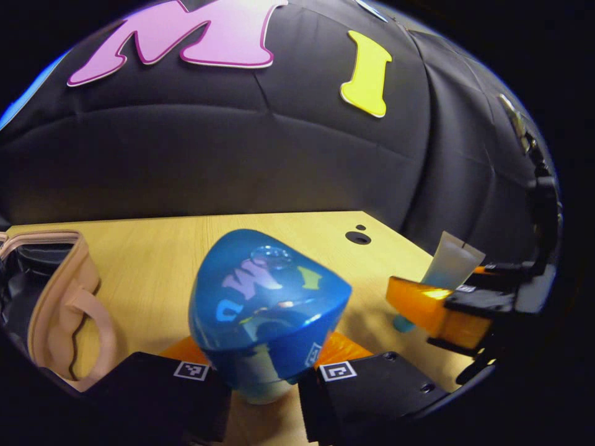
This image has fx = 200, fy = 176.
What's the z-distance of the point at <312, 225> from the camera?
418 mm
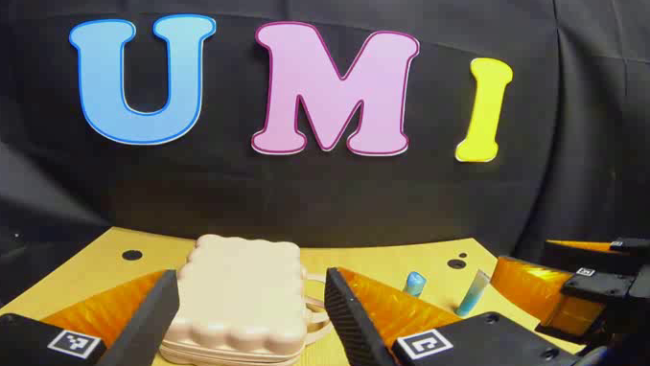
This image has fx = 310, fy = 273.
What's the z-distance of the point at <137, 24> from the camera?
458 mm
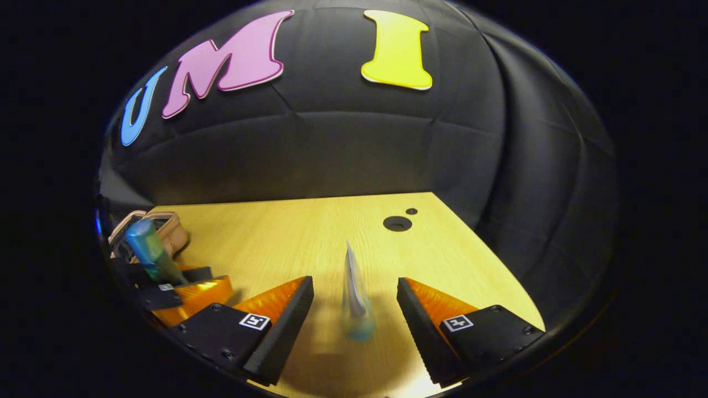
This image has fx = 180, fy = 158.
What's the z-distance of the point at <301, 155> from the camera?
370 mm
